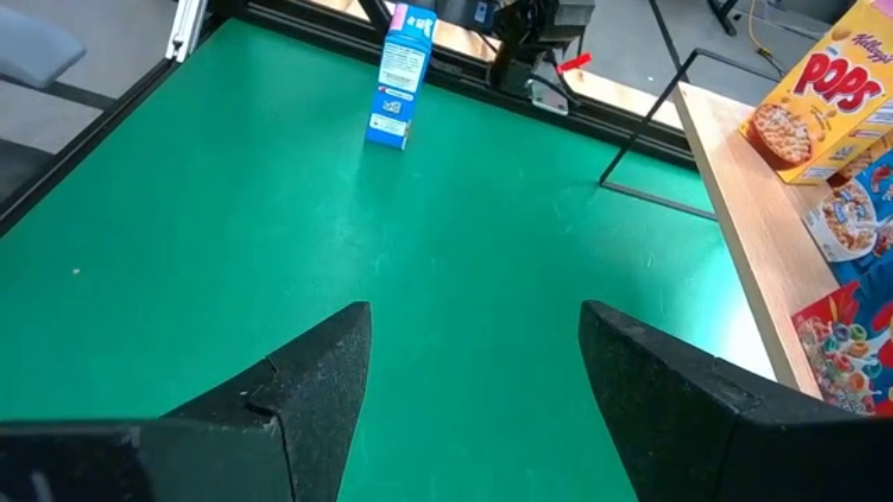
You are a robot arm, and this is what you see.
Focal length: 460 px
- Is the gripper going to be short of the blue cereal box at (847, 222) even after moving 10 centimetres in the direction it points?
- Yes
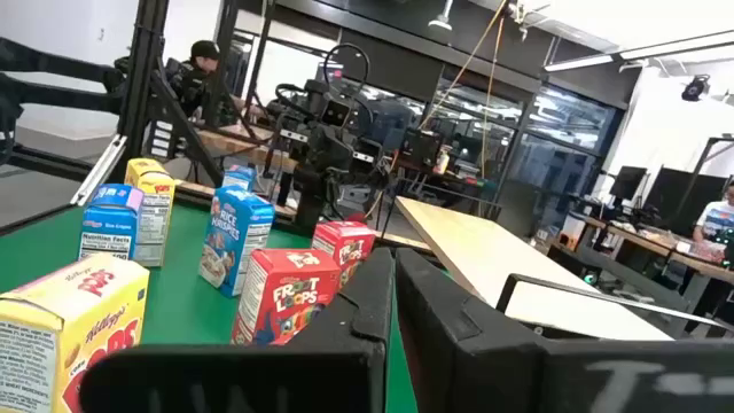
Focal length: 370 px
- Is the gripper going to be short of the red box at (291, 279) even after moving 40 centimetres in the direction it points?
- No
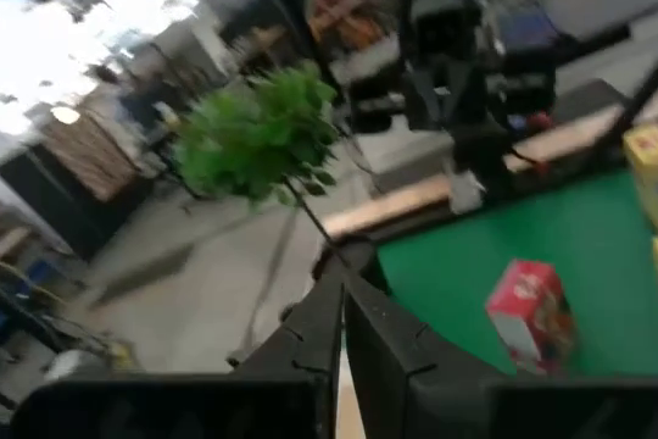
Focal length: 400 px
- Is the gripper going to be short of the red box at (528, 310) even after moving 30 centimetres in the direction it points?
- No
